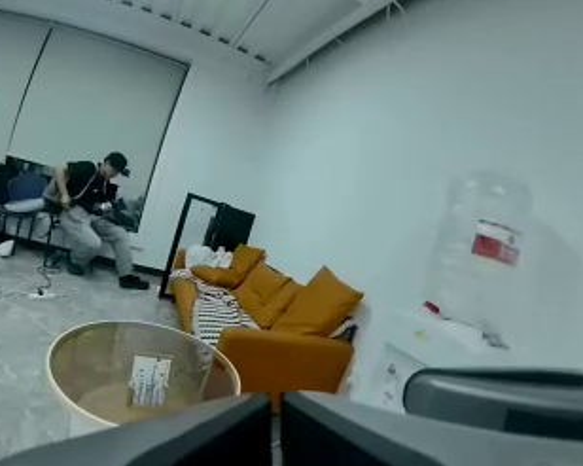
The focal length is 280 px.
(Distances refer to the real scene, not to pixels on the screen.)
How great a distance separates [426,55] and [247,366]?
5.662ft

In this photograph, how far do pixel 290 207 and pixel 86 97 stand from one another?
8.357 feet

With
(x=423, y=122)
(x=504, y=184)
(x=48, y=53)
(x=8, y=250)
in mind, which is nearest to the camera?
(x=504, y=184)

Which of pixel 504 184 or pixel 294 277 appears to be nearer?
pixel 504 184

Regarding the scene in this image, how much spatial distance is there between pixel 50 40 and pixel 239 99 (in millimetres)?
2275

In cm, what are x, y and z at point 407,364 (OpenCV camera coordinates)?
(35.3, 38.9, 78.3)

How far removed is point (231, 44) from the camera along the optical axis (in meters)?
2.81

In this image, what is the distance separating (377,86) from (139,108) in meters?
2.51

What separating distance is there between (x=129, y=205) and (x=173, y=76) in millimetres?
1546

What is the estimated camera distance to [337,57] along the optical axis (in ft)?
6.94

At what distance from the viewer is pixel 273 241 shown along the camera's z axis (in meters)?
2.27

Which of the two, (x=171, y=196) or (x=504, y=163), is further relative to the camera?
(x=171, y=196)

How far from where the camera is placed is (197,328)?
4.343 ft

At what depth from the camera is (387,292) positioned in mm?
1226

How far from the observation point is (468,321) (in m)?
0.73

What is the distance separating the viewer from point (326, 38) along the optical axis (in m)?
2.08

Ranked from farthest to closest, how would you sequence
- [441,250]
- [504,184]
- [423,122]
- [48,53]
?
[48,53] > [423,122] > [441,250] > [504,184]

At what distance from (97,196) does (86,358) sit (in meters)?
2.01

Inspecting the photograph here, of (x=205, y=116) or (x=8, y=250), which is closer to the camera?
(x=8, y=250)

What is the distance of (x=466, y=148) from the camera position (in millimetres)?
1048

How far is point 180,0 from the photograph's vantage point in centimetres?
218.4

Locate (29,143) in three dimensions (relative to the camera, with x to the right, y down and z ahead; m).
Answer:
(-2.761, -1.004, 2.281)

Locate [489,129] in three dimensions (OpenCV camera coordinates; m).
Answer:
(0.765, -0.400, 0.971)
